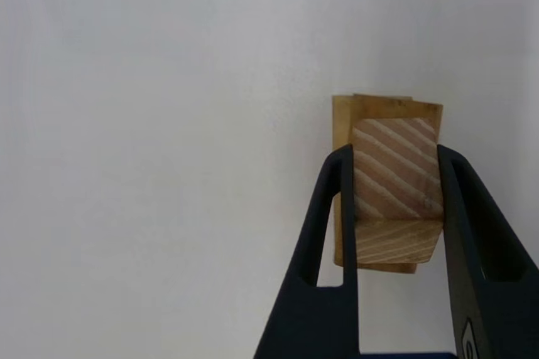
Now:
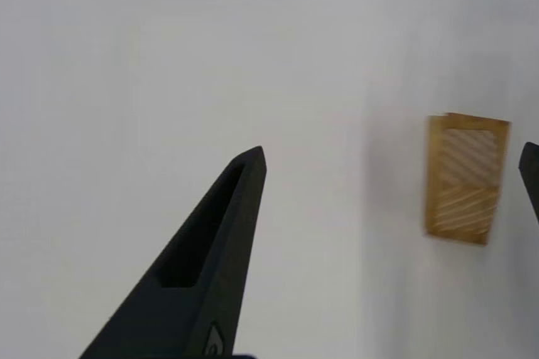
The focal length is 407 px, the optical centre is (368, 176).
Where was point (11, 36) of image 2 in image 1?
out of view
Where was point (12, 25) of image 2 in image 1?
out of view
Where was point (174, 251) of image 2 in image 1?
on the gripper
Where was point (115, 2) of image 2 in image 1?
out of view
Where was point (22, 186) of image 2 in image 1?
out of view
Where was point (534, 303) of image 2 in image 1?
hidden
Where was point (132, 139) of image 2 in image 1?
out of view
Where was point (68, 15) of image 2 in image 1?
out of view
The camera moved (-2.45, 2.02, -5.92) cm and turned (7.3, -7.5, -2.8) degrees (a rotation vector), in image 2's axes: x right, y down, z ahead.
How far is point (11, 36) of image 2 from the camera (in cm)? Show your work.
Same point in image 1: out of view, so can't triangulate
Estimated depth ≈ 25.0 cm
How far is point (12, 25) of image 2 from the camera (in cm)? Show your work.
Same point in image 1: out of view, so can't triangulate
Estimated depth ≈ 24.9 cm
